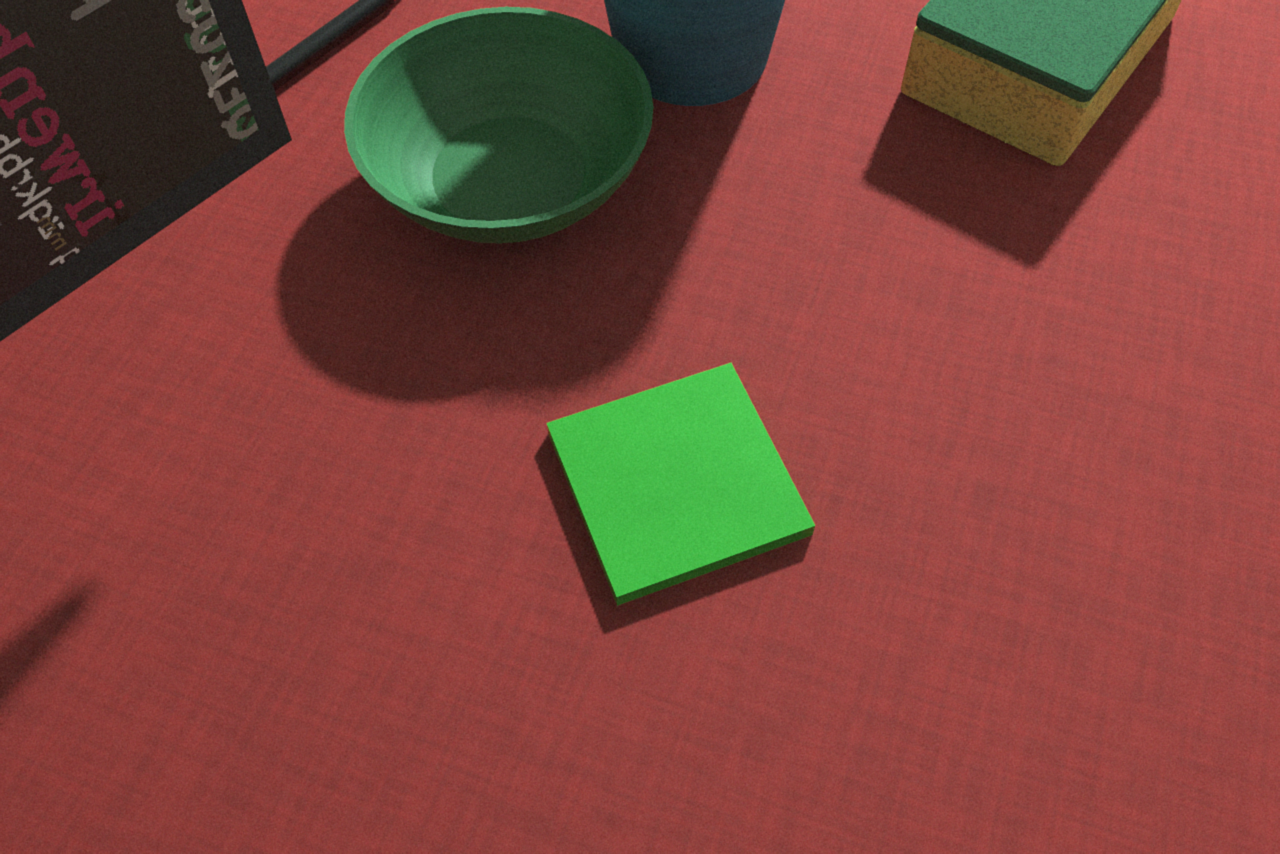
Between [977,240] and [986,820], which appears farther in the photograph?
[977,240]

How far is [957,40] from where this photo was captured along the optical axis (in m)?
0.437

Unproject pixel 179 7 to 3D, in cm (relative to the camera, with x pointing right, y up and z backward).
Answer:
(-11.6, 10.5, -29.6)

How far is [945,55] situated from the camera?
0.445 metres

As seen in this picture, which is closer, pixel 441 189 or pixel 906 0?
pixel 441 189

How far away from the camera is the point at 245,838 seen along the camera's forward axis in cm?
32.5

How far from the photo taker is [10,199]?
0.955ft

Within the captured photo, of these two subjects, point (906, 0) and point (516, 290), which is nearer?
point (516, 290)

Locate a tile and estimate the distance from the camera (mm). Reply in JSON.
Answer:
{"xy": [677, 482], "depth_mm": 375}

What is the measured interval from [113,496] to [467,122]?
0.631 feet

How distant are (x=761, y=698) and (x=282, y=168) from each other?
273 mm

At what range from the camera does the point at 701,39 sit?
43.6cm

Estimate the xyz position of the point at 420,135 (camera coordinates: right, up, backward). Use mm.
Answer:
(-84, 112, -451)

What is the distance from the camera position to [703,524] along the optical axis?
36.7 centimetres

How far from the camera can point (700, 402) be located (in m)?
0.390

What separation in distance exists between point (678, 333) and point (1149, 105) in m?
0.219

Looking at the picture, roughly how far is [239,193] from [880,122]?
25.0cm

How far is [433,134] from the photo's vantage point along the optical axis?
1.490 ft
